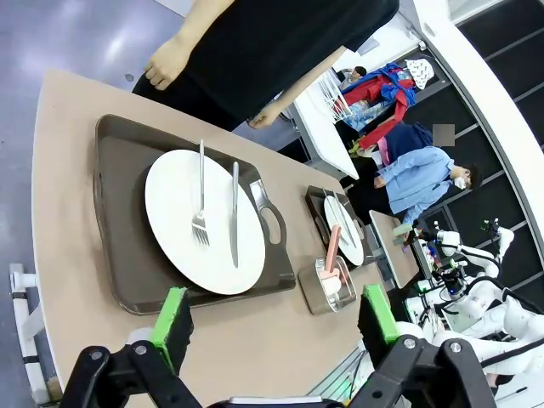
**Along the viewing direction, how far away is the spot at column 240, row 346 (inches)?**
17.5

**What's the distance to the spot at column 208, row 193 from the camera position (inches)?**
21.2

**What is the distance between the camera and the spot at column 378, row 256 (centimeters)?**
215.4

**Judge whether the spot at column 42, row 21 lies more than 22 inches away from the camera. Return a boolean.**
True

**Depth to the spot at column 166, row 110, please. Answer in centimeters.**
56.9

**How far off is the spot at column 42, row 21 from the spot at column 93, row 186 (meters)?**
1.898

